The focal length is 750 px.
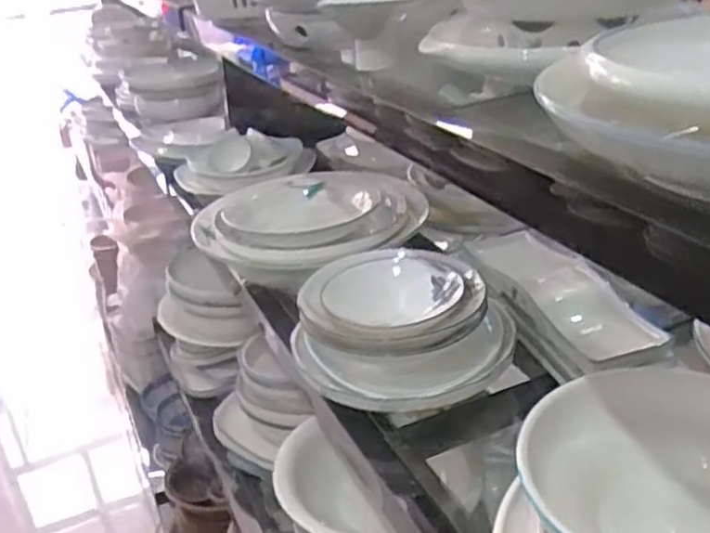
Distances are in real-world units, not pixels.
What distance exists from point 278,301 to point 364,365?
0.444 meters

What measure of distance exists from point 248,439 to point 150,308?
0.677 m

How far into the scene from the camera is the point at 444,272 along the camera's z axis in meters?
0.971

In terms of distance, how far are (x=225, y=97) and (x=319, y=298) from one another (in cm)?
129.3

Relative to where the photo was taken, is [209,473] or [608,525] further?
[209,473]

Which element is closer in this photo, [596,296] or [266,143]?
[596,296]

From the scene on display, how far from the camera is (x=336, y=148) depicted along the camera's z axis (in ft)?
5.637

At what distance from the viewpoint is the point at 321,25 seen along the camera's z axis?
1.021 m

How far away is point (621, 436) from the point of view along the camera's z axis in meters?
0.684

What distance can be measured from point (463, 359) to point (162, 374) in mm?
1749

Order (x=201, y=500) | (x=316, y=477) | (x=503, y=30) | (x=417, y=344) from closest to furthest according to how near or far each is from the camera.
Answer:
(x=503, y=30)
(x=417, y=344)
(x=316, y=477)
(x=201, y=500)

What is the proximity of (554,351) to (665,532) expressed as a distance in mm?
310

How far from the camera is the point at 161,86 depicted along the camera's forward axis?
2.202 metres

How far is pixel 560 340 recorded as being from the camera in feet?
3.127

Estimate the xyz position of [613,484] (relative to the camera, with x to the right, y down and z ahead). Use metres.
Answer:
(0.241, 0.203, 0.689)

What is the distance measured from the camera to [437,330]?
2.776 ft

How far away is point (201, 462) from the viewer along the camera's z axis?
202.9cm

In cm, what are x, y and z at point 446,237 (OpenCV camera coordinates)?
(16.0, -5.1, 129.5)

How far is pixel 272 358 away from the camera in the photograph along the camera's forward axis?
1.333 meters

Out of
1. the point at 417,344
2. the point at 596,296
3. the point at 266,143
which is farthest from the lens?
the point at 266,143

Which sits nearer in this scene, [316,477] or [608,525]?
[608,525]

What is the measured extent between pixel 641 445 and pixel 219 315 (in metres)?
1.011

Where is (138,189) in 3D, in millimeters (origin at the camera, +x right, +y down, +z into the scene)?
(-698, -247, 2429)
